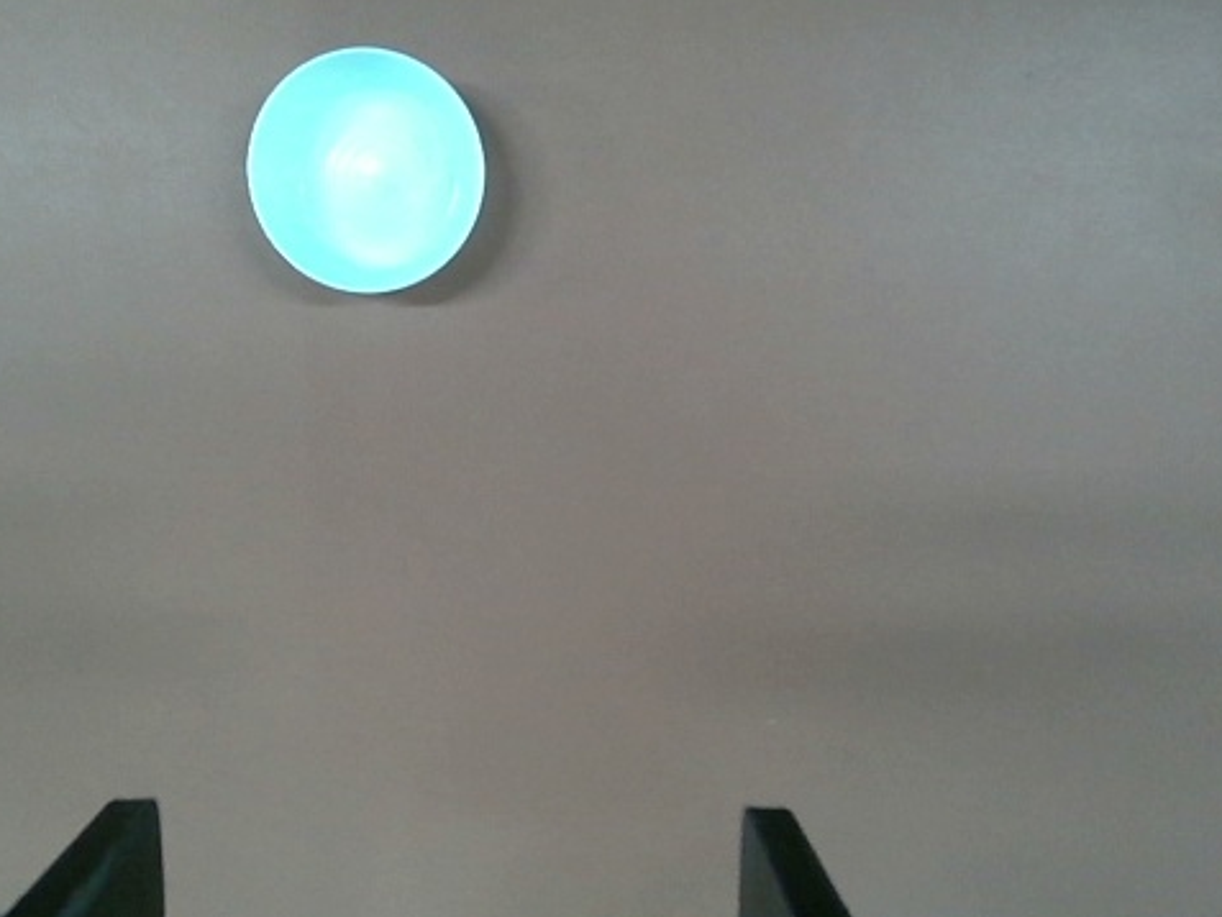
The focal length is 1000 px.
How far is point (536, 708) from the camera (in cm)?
59.6
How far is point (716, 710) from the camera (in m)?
0.592
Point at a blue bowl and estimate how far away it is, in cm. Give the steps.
Location: (362, 149)
Edge pixels: (365, 47), (365, 293)
Span in the image = 293 - 47 = 246 px
Actual span: about 12.3 cm
Depth = focal length * actual span / span in the image = 1000 * 12.3 / 246 = 50.0 cm
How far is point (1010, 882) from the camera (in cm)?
60.6
